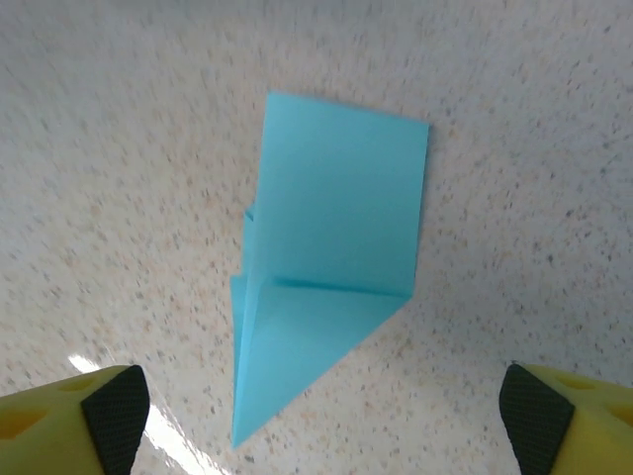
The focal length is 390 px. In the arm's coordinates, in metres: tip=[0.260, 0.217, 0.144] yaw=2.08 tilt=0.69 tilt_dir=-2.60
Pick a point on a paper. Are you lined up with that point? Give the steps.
Paper: at (332, 222)
Spot straight below the gripper: (330, 354)
Gap right in the picture ≈ 0.003 m
Gap up in the picture ≈ 0.075 m
Picture right, in the arm's axes = (cos(yaw), sin(yaw)) = (cos(2.08), sin(2.08)) = (-0.487, 0.873)
Picture up, in the arm's axes = (-sin(yaw), cos(yaw)) = (-0.873, -0.487)
Move = gap right * picture right + gap up * picture up = 0.003 * (-0.487, 0.873) + 0.075 * (-0.873, -0.487) = (-0.067, -0.034) m
Target = tip + move = (0.260, 0.217) + (-0.067, -0.034) = (0.193, 0.183) m
Distance to move = sqrt((-0.067)^2 + (-0.034)^2) = 0.075 m
Lined up (within 0.02 m)? 0.075 >= 0.02, so no
